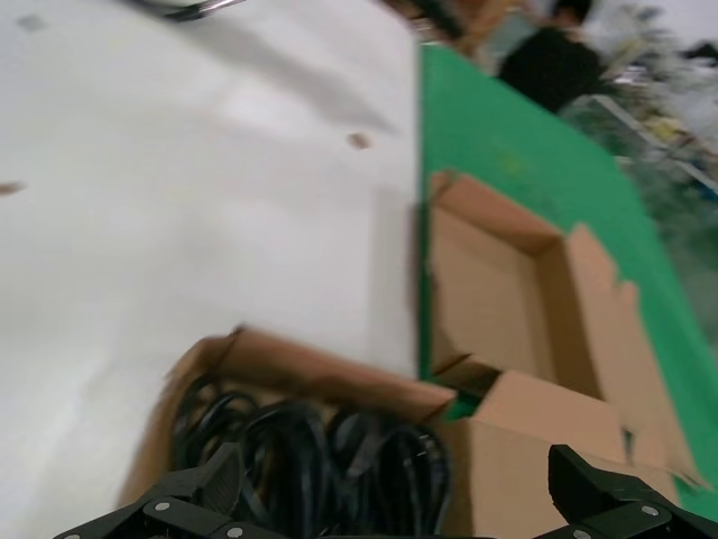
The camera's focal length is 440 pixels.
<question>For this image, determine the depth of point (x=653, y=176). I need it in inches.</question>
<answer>163.8 in, roughly.</answer>
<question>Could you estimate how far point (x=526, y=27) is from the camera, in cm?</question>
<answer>Approximately 404.1 cm.</answer>
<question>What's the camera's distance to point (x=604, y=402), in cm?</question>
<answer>It's roughly 39.7 cm from the lens.</answer>
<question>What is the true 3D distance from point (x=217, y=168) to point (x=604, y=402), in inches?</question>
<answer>It comes to 16.4 in.</answer>
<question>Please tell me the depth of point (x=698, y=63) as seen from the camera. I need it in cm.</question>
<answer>Close to 374.7 cm.</answer>
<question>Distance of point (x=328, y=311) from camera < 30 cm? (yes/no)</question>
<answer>no</answer>
